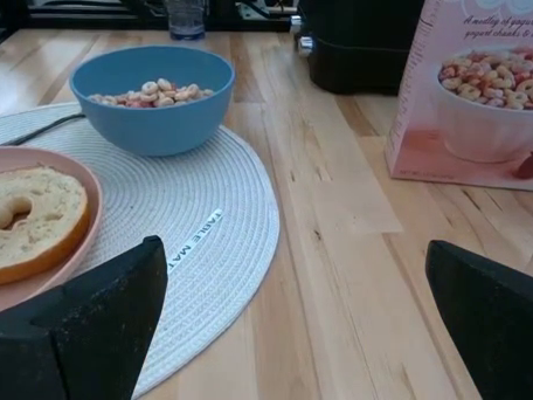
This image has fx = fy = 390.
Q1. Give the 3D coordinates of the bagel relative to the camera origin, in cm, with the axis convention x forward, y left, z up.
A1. (27.6, 19.2, -2.8)

